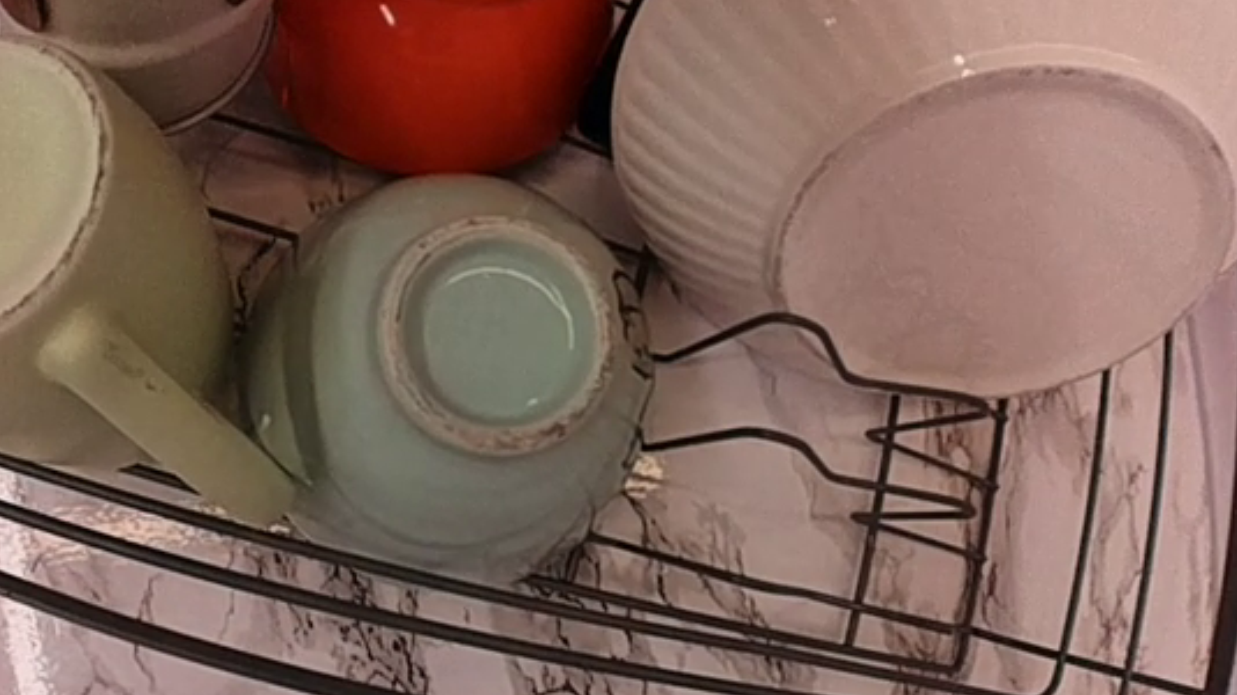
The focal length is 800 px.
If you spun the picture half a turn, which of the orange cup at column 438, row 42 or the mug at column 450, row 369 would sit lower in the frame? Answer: The orange cup
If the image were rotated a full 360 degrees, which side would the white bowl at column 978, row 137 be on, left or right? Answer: Right
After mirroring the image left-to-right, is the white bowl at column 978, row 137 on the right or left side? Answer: Left
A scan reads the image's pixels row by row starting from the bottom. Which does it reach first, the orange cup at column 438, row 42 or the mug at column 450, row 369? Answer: The mug
